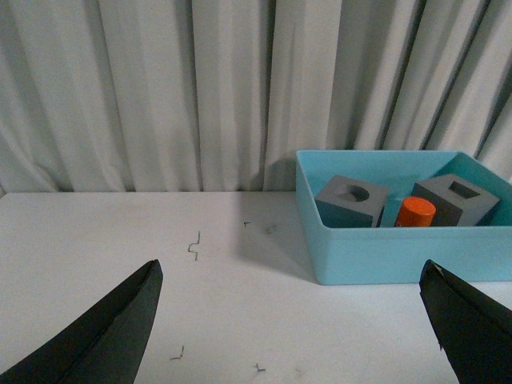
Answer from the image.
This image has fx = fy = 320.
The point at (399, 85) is 20.8 cm above the table.
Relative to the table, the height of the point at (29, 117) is 15.8 cm.
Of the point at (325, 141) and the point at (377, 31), the point at (325, 141) is lower.
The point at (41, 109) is 17.2 cm above the table.
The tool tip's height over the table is 26.8 cm.
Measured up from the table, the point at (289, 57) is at 25.8 cm.
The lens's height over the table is 34.1 cm.
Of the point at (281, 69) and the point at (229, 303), the point at (281, 69) is higher.
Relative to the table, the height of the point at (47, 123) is 14.8 cm.
